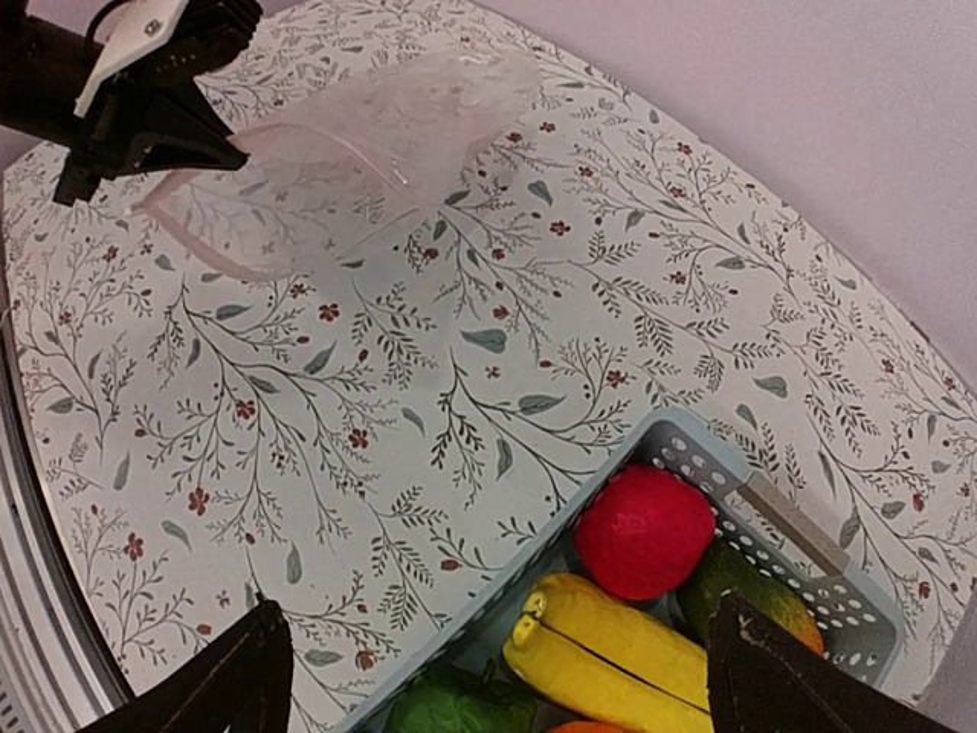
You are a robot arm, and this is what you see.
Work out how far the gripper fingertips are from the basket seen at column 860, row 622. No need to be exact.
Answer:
27cm
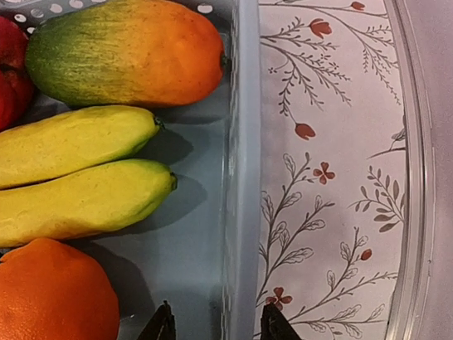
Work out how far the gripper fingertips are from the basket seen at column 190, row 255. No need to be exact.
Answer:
6cm
